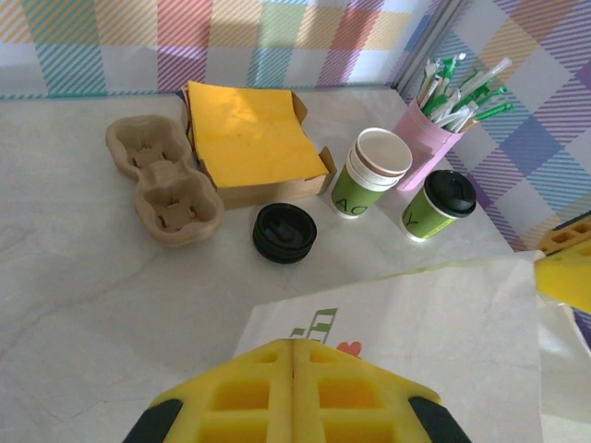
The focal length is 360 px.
Could you tell me how far apart the point at x=347, y=381 and the point at x=96, y=186 really are? Answer in a sentence.
Answer: The point at x=347, y=381 and the point at x=96, y=186 sit about 0.541 metres from each other.
Measure the straight-line distance from the point at x=263, y=230 to the point at x=353, y=17. Answer in a sentence.
Answer: The estimated distance from the point at x=353, y=17 to the point at x=263, y=230 is 0.496 metres.
Checking: how far is the point at x=235, y=53 from the point at x=301, y=348? Answer in a sentence.
Answer: A straight line from the point at x=235, y=53 to the point at x=301, y=348 would be 0.696 metres long.
Between the point at x=347, y=381 and the point at x=96, y=186, what's closest to the camera? Answer in a sentence.
Answer: Depth-wise, of the point at x=347, y=381 and the point at x=96, y=186, the nearer is the point at x=347, y=381.
How far is the point at x=235, y=53 beyond the point at x=301, y=348 as seen from the camera? Answer in a sentence.
Answer: From the camera, the point at x=235, y=53 is more distant than the point at x=301, y=348 by 0.595 metres.
What's the depth of the point at x=291, y=116 in this frame? Answer in a sentence.
Answer: Looking through the camera, the point at x=291, y=116 is about 0.673 metres away.
